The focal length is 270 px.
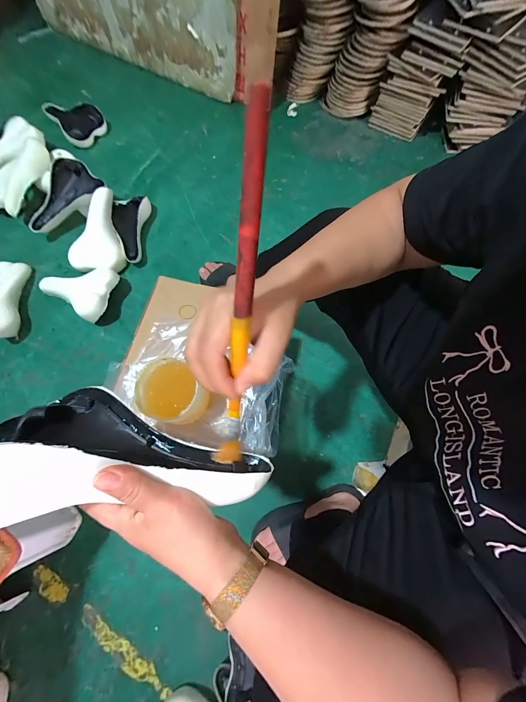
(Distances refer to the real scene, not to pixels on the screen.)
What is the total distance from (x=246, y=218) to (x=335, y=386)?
642 mm

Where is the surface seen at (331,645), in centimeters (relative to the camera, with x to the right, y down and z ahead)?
(4.7, 20.4, 18.8)

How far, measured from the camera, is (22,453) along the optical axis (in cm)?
17.3

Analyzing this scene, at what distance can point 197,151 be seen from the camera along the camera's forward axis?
103.5cm

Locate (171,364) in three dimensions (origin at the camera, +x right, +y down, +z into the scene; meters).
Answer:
(-0.141, 0.021, 0.420)

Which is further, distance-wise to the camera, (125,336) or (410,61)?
(410,61)

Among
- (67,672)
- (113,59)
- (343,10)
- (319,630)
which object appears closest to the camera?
(319,630)

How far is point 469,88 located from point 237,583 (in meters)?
1.382

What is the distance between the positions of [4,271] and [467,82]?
1.527 m

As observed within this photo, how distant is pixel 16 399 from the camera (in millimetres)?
711

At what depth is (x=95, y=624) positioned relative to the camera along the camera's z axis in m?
0.569

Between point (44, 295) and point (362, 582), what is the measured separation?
1000 mm

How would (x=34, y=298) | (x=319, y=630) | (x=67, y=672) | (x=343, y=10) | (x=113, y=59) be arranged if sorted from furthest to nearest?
1. (x=113, y=59)
2. (x=343, y=10)
3. (x=34, y=298)
4. (x=67, y=672)
5. (x=319, y=630)

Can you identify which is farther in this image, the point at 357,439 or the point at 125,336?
the point at 125,336

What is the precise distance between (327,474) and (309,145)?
1.152 meters

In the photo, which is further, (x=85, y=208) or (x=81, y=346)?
(x=85, y=208)

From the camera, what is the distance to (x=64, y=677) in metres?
0.539

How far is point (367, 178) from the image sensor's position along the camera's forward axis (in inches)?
39.81

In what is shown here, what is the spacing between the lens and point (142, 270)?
2.747 feet

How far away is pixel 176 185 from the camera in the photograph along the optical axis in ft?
3.115

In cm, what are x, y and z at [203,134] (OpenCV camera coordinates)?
(-23.2, -83.9, 105.4)

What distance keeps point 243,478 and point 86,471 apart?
12.3 cm

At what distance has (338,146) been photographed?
1.027 meters
